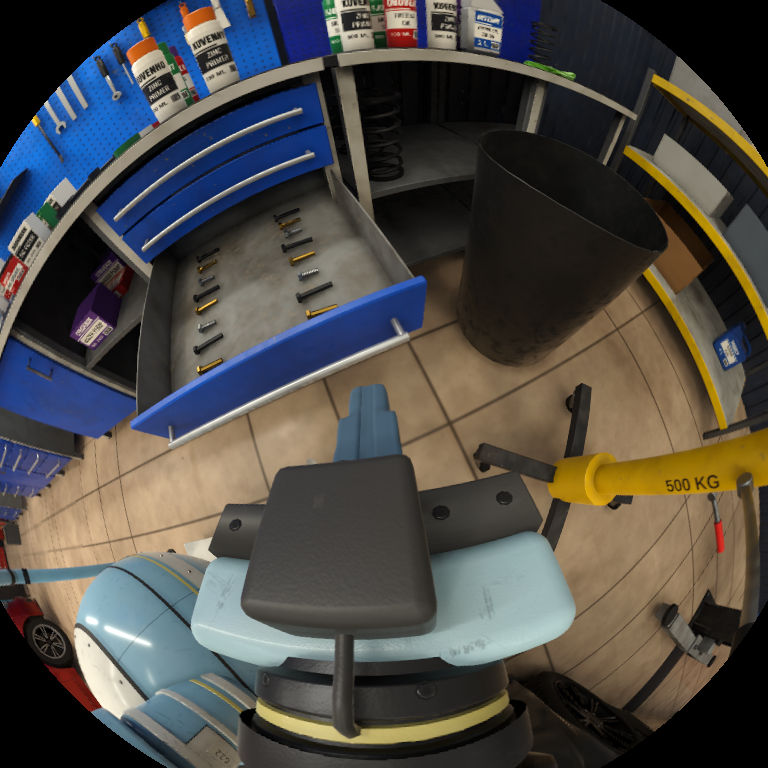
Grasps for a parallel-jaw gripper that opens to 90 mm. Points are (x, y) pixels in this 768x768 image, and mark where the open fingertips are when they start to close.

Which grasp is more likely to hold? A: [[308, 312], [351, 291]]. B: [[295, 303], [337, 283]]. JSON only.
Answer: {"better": "B", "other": "misses"}

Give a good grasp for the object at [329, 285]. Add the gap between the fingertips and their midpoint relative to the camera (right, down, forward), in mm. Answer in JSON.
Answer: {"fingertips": [[296, 303], [336, 282]], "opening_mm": 87, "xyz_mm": [-130, -175, 478]}

